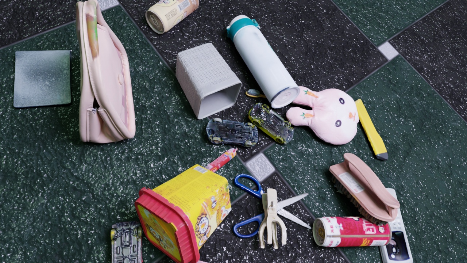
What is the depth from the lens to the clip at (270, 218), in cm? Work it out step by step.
Edges: (274, 189), (274, 248)
True span parallel to the image plane: about 10.6 cm
Apparent span = 248 - 189 = 59 px
Focal length: about 330 px
Distance from the camera = focal length * true span / apparent span = 330 * 10.6 / 59 = 59.3 cm
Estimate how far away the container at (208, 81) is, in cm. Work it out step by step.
Edges: (193, 47), (225, 109)
True span parallel to the image plane: about 13.9 cm
Apparent span = sqrt((225 - 193)^2 + (109 - 47)^2) = 70 px
Distance from the camera = focal length * true span / apparent span = 330 * 13.9 / 70 = 65.5 cm
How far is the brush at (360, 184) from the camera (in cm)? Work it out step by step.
Edges: (336, 164), (393, 220)
True span parallel to the image plane: about 14.9 cm
Apparent span = sqrt((393 - 336)^2 + (220 - 164)^2) = 80 px
Distance from the camera = focal length * true span / apparent span = 330 * 14.9 / 80 = 61.5 cm
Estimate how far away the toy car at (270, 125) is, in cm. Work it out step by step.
Edges: (251, 108), (291, 139)
True span parallel to the image plane: about 10.4 cm
Apparent span = sqrt((291 - 251)^2 + (139 - 108)^2) = 51 px
Distance from the camera = focal length * true span / apparent span = 330 * 10.4 / 51 = 67.3 cm
